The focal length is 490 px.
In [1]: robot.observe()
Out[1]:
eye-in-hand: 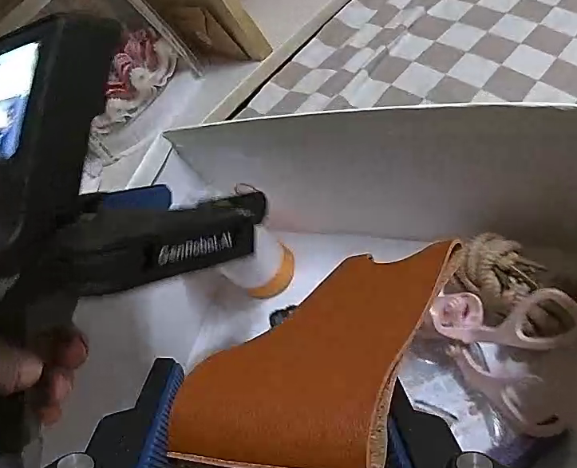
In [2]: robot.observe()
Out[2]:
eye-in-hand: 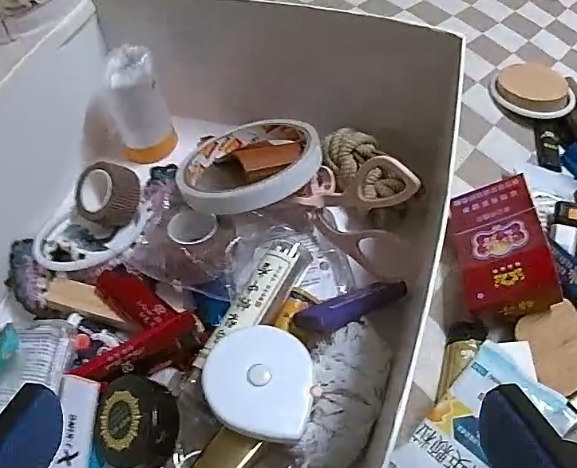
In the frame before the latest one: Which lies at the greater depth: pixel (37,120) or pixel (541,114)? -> Comparing pixel (37,120) with pixel (541,114), the object at greater depth is pixel (541,114).
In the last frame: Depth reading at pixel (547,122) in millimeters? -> The camera is separated from pixel (547,122) by 378 millimeters.
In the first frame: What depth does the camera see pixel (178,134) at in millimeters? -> The camera is separated from pixel (178,134) by 313 millimeters.
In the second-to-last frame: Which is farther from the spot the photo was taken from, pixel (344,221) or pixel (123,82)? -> Comparing pixel (344,221) with pixel (123,82), the object at greater depth is pixel (123,82).
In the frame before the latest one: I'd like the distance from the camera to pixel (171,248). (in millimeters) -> The camera sees pixel (171,248) at a depth of 174 millimeters.
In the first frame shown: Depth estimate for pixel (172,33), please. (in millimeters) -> From the lens, pixel (172,33) is about 524 millimeters away.
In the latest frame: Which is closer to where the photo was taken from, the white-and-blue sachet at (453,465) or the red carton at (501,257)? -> Looking at the white-and-blue sachet at (453,465) and the red carton at (501,257), what sits nearer the lens is the white-and-blue sachet.
